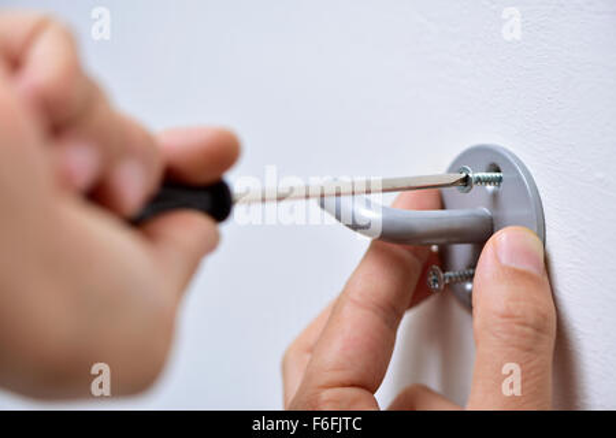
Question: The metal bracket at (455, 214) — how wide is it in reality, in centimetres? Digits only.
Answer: 5.3

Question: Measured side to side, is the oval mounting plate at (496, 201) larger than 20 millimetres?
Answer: yes

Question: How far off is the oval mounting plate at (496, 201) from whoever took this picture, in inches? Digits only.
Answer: 14.2

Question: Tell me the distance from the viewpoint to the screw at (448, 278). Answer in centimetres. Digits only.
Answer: 36.4

